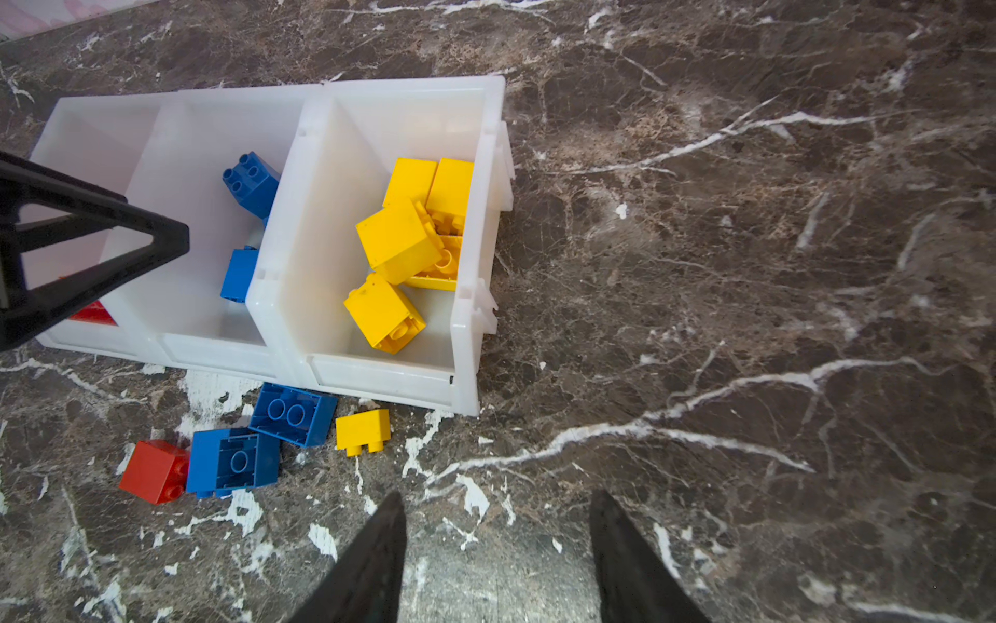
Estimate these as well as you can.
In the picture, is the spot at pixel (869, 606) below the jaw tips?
yes

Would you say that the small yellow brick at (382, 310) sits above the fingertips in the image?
yes

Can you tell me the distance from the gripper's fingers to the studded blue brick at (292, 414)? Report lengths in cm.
20.0 cm

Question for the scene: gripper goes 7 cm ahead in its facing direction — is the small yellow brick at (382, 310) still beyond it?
yes

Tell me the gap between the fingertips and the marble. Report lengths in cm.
19.5 cm

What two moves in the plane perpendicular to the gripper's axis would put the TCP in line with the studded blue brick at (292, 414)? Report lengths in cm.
13.6 cm to the left, 7.9 cm down

